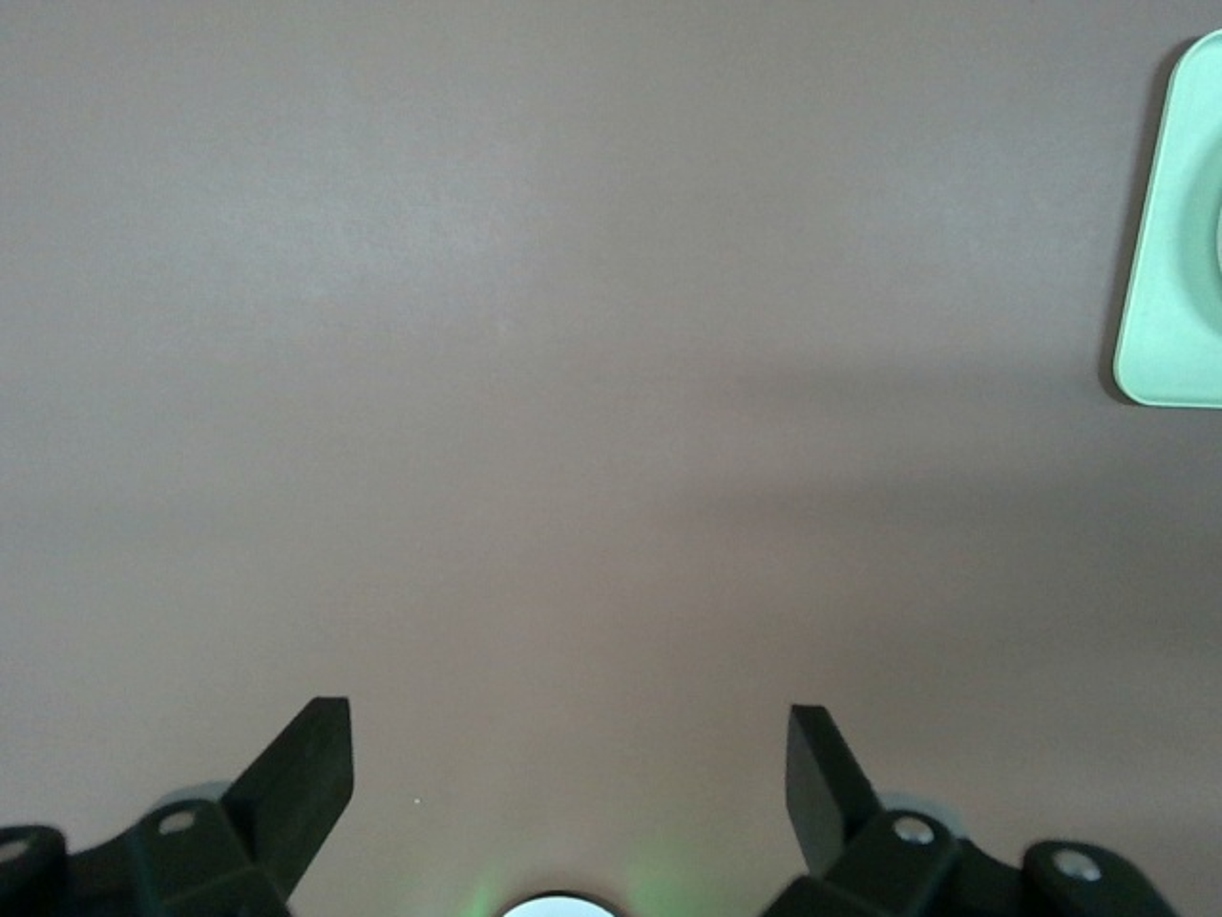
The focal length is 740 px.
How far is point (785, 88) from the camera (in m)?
0.537
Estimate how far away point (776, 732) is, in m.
0.642
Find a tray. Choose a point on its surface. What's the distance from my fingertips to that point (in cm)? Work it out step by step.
Where the fingertips would meet: at (570, 746), depth ≈ 16.4 cm
Tray: at (1169, 323), depth ≈ 56.6 cm
Forward = object depth - fingertip depth = 56.6 - 16.4 = 40.2 cm
Right of the fingertips ≈ 43.7 cm
Down from the fingertips ≈ -17.3 cm
Straight-line distance = √(forward² + right² + down²) = √(40.2² + 43.7² + (-17.3)²) = 61.8 cm
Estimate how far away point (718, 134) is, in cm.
54.4
